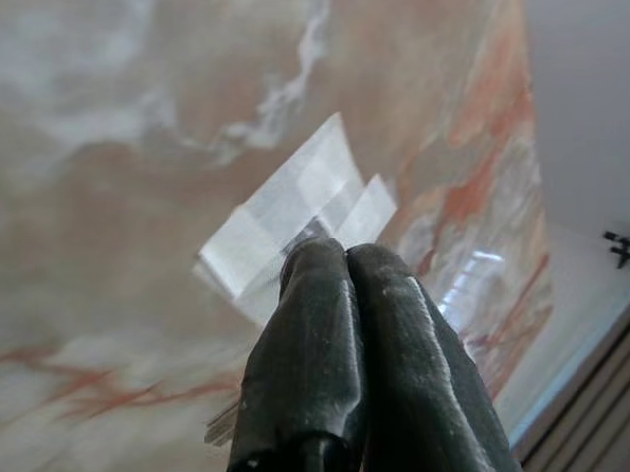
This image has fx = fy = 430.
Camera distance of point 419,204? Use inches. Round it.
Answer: around 11 in
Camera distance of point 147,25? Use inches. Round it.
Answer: around 5 in
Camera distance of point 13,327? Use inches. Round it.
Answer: around 6 in
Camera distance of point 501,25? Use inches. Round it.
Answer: around 11 in
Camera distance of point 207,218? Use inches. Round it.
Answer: around 7 in
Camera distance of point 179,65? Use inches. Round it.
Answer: around 6 in
